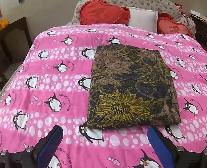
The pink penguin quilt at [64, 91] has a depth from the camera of 10.8 inches.
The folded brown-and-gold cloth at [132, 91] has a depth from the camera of 8.7 inches.
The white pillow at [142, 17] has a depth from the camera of 29.1 inches.
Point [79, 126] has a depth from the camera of 8.2 inches.
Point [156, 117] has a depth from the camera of 7.1 inches.
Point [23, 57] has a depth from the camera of 57.9 inches.
